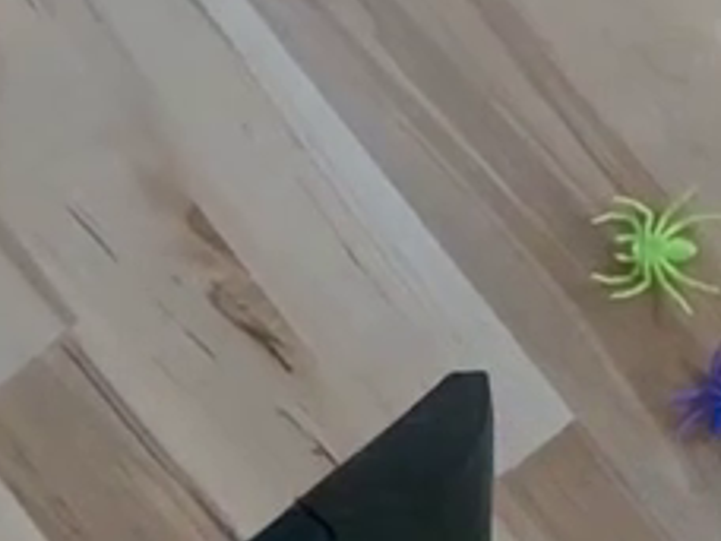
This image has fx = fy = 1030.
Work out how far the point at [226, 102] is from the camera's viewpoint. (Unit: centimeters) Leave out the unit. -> 28.1
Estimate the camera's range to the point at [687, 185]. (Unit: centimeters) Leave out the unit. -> 25.3
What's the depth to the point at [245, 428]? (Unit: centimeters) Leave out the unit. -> 28.1
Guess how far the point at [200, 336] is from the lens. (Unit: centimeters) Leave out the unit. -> 28.3
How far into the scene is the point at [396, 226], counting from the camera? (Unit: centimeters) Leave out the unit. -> 27.1
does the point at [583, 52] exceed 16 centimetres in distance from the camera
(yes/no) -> yes
